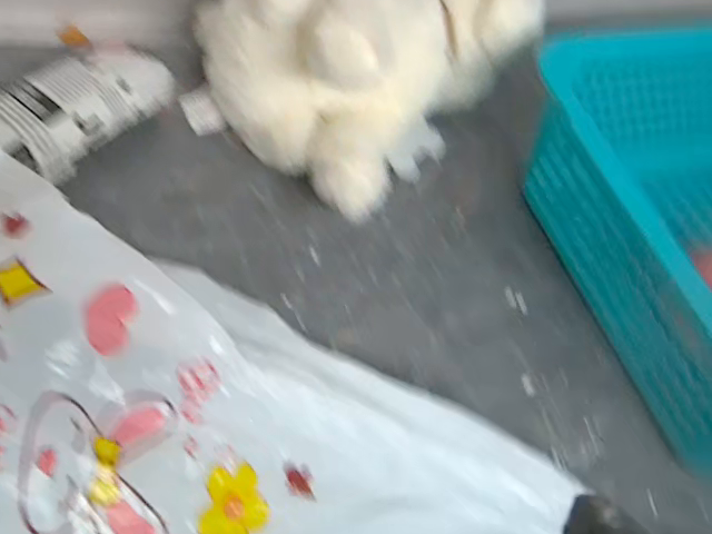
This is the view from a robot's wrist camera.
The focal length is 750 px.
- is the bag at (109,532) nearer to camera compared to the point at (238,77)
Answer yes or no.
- yes
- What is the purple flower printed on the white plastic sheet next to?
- The flower is yellow, not purple; it's near a small red shape.
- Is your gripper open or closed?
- Can't tell; too little of it is visible.
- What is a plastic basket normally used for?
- Holding and carrying small items.
